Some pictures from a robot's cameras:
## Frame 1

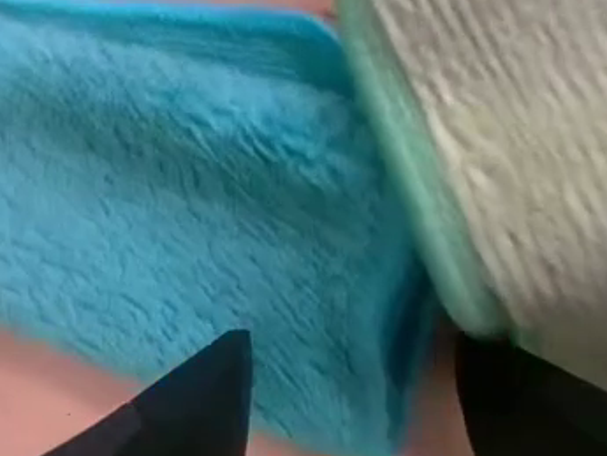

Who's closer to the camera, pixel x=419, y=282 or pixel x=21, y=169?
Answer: pixel x=419, y=282
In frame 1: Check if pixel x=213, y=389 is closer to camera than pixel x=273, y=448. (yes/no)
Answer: Yes
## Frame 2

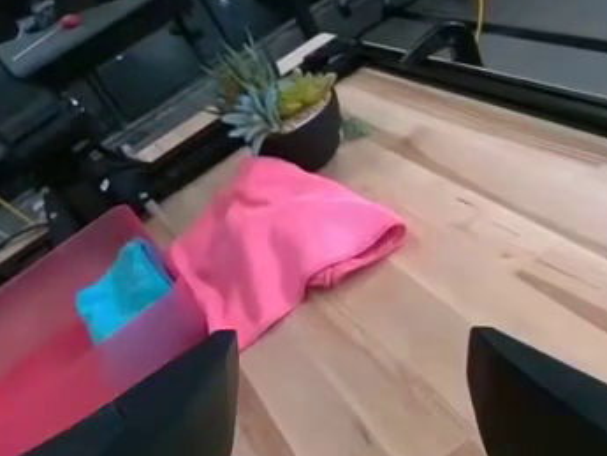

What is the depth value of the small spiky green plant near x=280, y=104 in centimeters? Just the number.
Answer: 53.6
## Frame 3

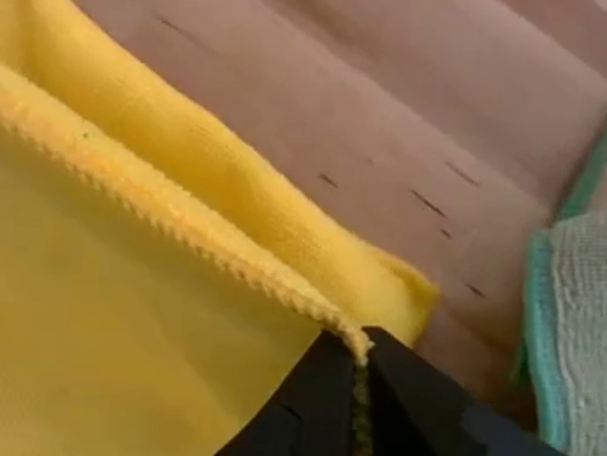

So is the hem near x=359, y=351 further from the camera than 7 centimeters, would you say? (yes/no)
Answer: Yes
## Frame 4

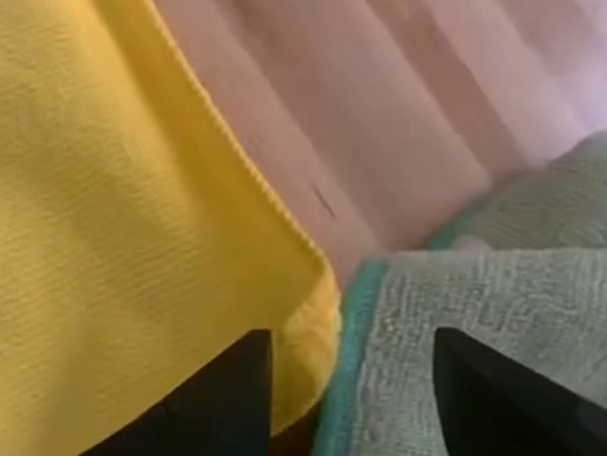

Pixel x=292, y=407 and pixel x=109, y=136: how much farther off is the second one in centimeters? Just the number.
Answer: 2.6
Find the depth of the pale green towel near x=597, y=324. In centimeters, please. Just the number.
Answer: 11.8
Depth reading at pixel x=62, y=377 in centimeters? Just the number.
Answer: 13.1
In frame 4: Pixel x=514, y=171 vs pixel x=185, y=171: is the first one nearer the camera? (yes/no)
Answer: No
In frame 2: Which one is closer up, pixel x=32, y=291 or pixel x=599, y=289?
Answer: pixel x=599, y=289
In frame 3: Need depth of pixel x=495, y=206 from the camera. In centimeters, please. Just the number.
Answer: 17.4
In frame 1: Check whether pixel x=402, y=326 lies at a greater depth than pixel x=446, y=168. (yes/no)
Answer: Yes
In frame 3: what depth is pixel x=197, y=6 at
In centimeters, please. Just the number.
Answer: 17.6
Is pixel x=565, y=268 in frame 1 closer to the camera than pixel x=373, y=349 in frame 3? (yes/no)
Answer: Yes
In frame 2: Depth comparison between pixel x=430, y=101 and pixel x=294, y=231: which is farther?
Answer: pixel x=430, y=101
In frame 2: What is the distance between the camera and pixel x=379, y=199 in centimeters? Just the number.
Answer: 49.7
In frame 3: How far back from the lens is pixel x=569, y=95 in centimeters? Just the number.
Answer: 17.6
